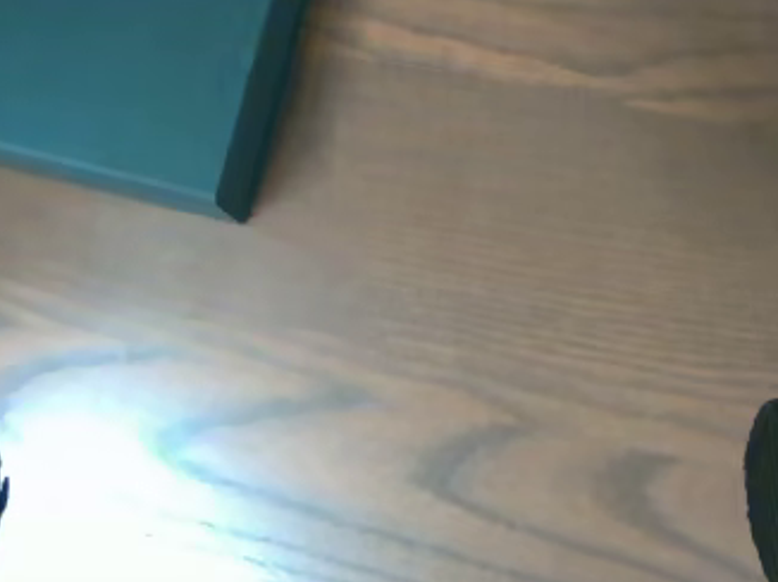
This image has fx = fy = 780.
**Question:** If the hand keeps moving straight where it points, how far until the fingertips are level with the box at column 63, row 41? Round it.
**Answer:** About 11 inches.

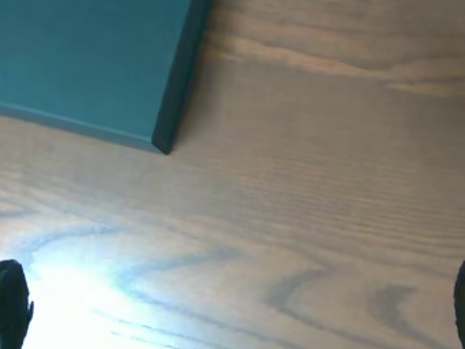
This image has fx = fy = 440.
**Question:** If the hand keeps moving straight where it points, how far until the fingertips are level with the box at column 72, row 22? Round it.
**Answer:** About 11 inches.

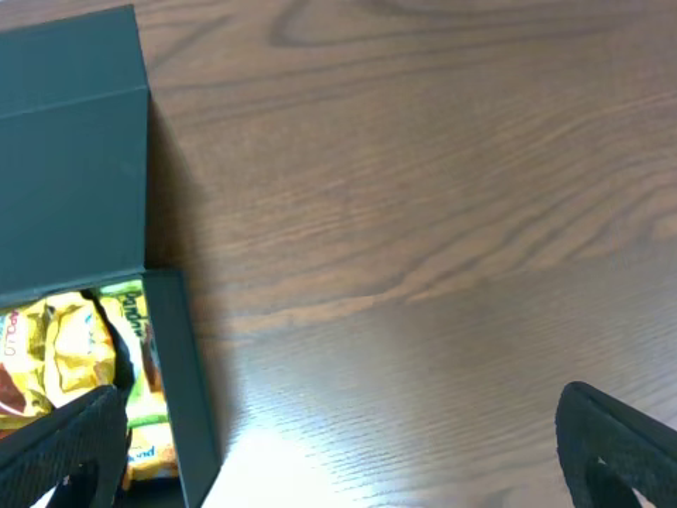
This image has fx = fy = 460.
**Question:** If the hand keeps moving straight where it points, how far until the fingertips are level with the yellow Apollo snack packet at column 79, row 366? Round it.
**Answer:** About 9 inches.

